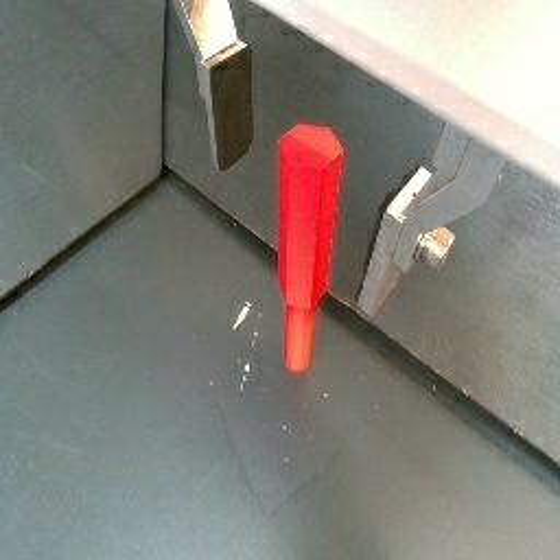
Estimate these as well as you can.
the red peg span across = 0.02 meters
